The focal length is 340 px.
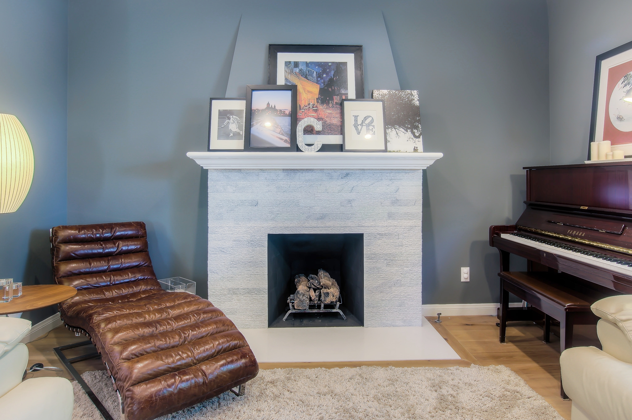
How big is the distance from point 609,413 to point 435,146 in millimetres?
2009

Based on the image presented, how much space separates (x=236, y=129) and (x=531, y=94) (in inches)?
93.7

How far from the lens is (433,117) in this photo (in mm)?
2723

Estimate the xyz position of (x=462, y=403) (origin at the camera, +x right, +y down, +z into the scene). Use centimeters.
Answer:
(70, 92, 161)

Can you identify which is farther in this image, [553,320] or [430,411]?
[553,320]

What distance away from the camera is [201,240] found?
8.93 ft

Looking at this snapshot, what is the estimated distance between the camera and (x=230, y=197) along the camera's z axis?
7.96ft

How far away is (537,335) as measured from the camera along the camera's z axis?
2.36 meters

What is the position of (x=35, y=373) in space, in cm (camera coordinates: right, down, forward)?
(-157, 92, 189)

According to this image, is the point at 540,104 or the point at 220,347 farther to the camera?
the point at 540,104

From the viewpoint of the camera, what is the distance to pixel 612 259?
1.63m

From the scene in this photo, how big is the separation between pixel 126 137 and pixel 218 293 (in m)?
1.43

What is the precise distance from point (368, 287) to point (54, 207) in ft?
7.95

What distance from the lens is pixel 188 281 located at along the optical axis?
8.86 ft

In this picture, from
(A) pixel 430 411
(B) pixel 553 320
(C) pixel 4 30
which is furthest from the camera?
(B) pixel 553 320

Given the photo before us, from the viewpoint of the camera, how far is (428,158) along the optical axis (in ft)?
7.69

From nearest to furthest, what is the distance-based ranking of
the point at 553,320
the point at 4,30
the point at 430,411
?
1. the point at 430,411
2. the point at 4,30
3. the point at 553,320

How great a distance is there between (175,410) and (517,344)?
82.3 inches

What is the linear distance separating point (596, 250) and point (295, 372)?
174 centimetres

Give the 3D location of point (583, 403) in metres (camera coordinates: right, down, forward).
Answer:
(0.97, 0.71, 1.23)

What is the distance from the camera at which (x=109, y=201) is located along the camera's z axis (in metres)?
2.67

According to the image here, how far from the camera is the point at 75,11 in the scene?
2.62 m
